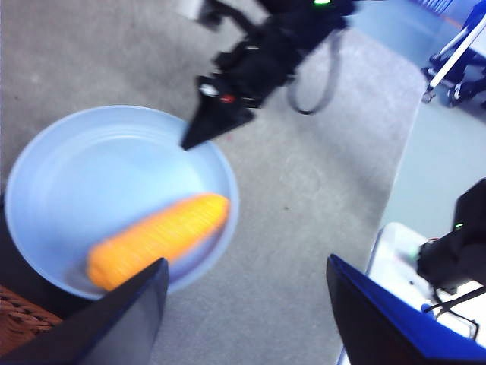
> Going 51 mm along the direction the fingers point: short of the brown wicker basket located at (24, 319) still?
yes
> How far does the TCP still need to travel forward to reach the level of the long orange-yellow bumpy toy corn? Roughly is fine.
approximately 202 mm
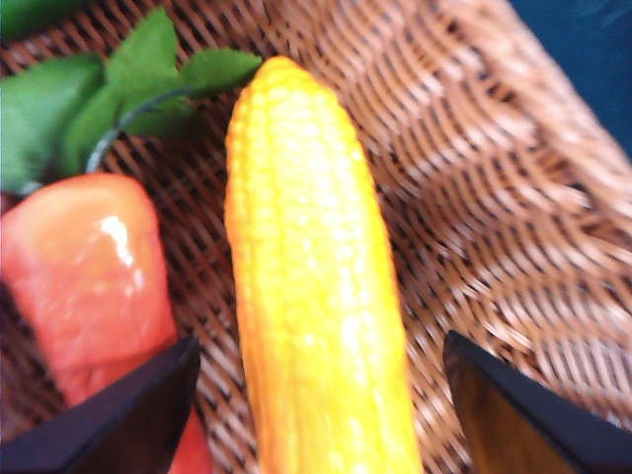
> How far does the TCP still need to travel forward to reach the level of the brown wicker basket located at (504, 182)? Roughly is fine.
approximately 24 mm
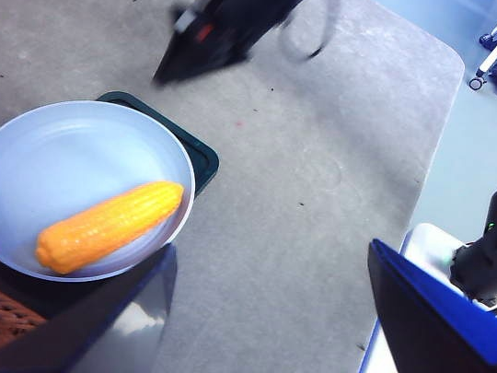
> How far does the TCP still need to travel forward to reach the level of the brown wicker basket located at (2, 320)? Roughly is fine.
approximately 129 mm
